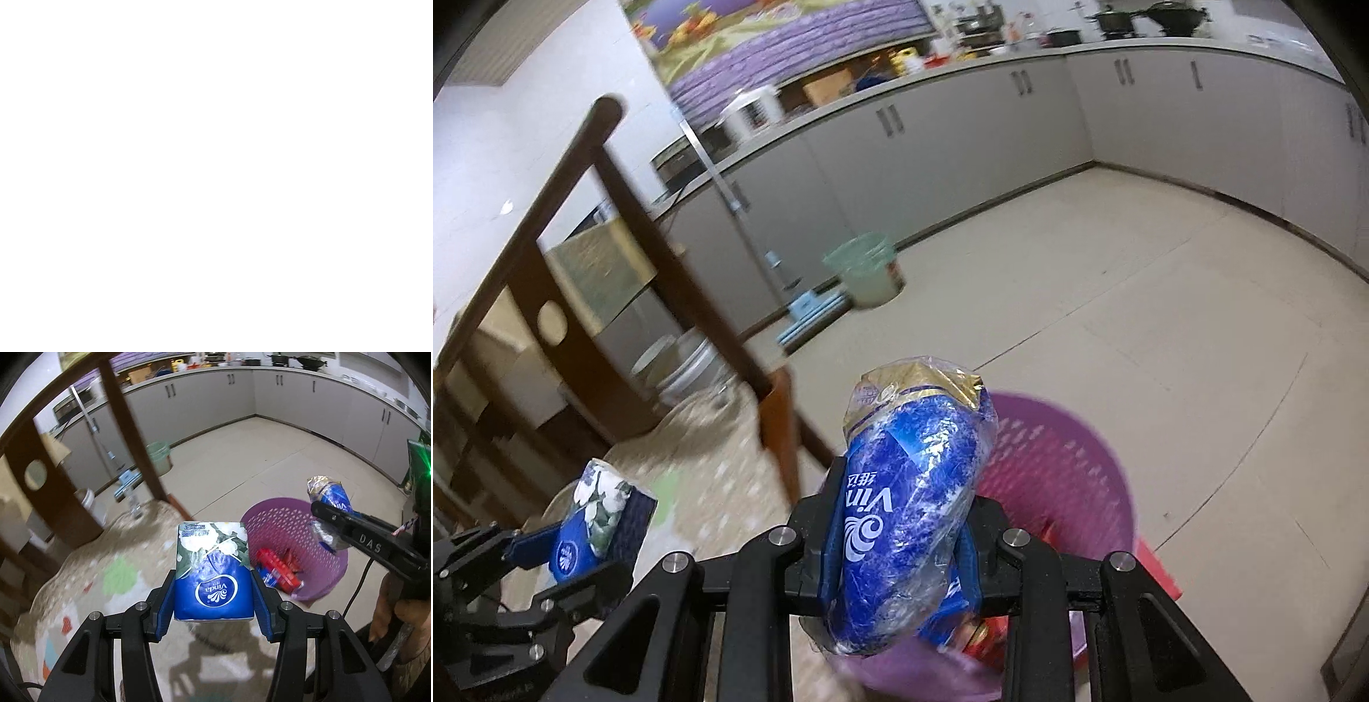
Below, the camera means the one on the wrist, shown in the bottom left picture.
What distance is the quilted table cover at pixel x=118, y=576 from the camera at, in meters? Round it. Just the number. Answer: 0.25
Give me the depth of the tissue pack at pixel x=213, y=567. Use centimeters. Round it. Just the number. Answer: 11
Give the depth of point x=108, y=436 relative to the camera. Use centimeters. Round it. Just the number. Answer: 99
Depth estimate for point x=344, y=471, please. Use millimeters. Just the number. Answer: 976
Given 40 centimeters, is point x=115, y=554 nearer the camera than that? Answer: yes
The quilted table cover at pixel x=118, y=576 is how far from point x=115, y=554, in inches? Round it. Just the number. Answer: 2
